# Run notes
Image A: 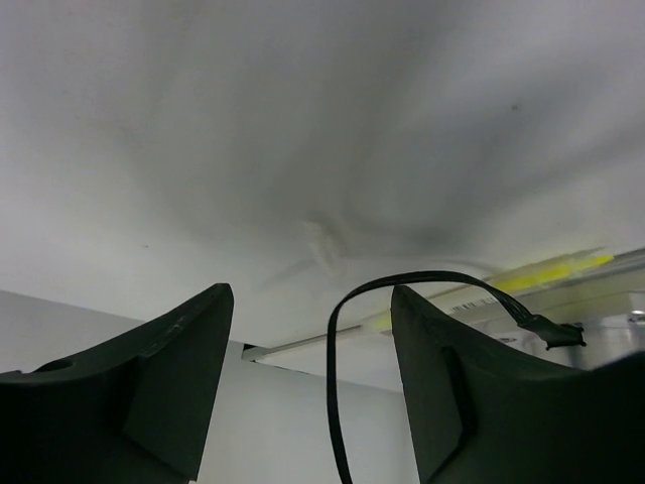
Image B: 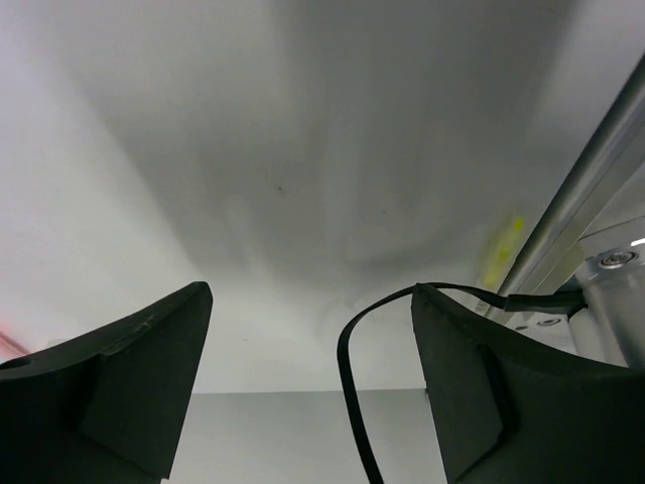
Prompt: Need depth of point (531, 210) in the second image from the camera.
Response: 136 mm.

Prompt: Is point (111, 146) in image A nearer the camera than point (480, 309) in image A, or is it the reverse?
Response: Point (111, 146) in image A.

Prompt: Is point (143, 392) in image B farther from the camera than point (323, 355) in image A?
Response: No.

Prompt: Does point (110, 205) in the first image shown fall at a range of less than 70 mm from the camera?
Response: No.

